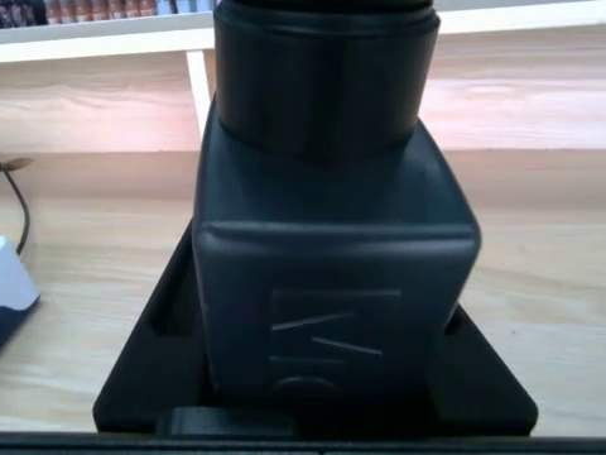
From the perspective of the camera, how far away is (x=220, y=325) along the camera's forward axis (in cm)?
6.0

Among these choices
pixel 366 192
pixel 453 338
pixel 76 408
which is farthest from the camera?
pixel 76 408

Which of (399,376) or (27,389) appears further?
(27,389)

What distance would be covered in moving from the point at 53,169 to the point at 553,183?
61.8 cm

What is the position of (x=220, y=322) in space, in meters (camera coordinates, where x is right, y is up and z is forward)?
(-0.012, -0.014, 0.060)

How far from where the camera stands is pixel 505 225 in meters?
0.401

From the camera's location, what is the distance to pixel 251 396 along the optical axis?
2.79 inches

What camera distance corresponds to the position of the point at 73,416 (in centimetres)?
24.7

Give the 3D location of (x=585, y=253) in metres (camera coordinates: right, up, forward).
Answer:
(0.232, -0.021, 0.367)

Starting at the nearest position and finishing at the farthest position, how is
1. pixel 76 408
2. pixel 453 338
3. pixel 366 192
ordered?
pixel 366 192, pixel 453 338, pixel 76 408

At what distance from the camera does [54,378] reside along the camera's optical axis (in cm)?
27.0

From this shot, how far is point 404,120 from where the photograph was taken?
0.065 m

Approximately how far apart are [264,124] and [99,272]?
35.9cm

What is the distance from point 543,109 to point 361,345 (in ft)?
1.582

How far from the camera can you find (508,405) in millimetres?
71

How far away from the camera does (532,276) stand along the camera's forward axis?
0.347 m

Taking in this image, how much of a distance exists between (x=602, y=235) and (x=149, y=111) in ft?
1.674

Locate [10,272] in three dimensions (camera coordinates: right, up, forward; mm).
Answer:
(-229, -35, 300)

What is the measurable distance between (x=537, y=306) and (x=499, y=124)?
231mm

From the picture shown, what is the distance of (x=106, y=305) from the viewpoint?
1.080ft

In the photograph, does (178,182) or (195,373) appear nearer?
(195,373)

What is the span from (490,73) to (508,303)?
24.7 cm
